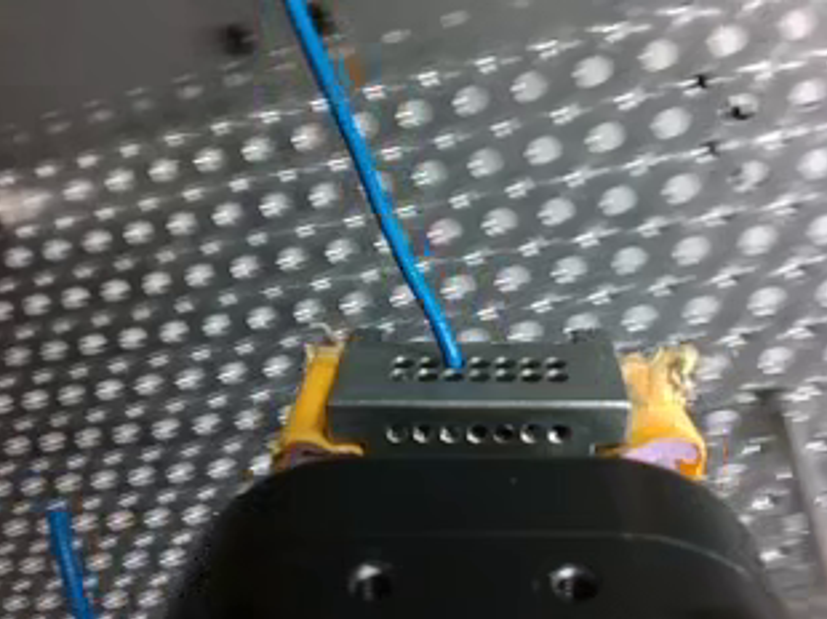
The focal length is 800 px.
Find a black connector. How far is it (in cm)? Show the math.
Location: (478, 382)
Endpoints: (329, 393), (625, 396)
Size in the image = sqrt((625 - 329)^2 + (396 - 393)^2) = 296 px
Physical size: about 4.3 cm
Depth = focal length * physical size / size in the image = 800 * 4.3 / 296 = 11.6 cm
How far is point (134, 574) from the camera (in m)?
0.36
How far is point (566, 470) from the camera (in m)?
0.09
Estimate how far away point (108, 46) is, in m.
0.29
